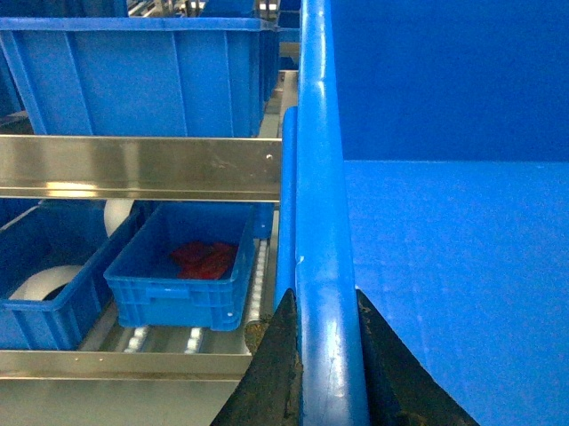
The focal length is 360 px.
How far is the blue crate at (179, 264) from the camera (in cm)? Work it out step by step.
Real size ≈ 32.8 cm
Edges: (114, 261), (251, 268)
Size in the image = √((251 − 114)² + (268 − 261)²) = 137 px
Depth = focal length × real size / size in the image = 360 × 32.8 / 137 = 86.2 cm
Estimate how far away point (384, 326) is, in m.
0.08
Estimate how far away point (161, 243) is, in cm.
102.8
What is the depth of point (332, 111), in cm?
13.6
